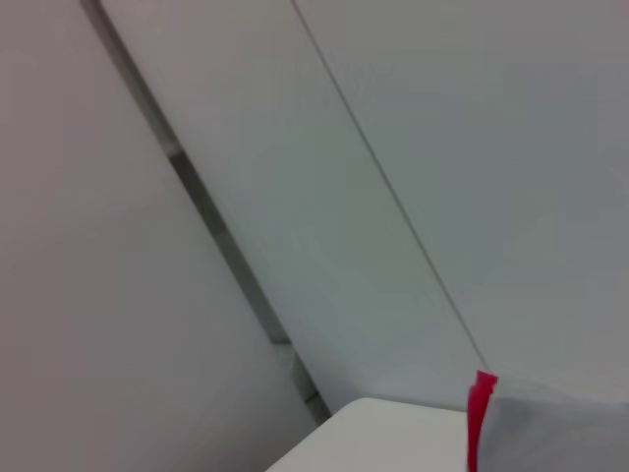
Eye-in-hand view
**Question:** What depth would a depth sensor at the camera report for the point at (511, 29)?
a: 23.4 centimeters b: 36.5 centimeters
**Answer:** b

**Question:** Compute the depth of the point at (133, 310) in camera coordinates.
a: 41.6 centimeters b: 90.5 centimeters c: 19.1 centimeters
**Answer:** b

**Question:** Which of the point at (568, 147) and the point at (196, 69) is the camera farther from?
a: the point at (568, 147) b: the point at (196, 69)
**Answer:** b

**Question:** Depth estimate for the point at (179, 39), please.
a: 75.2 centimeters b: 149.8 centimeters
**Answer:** a

